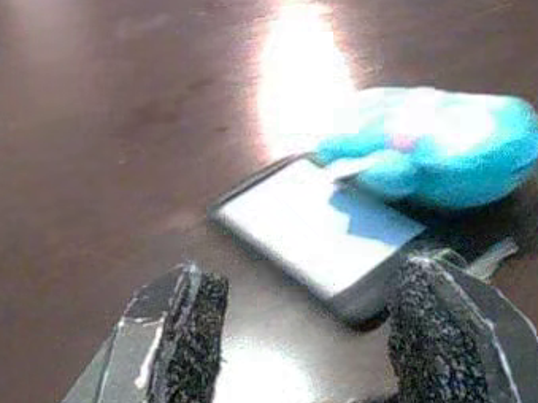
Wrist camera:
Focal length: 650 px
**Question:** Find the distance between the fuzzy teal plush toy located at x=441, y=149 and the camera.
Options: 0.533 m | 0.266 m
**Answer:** 0.266 m

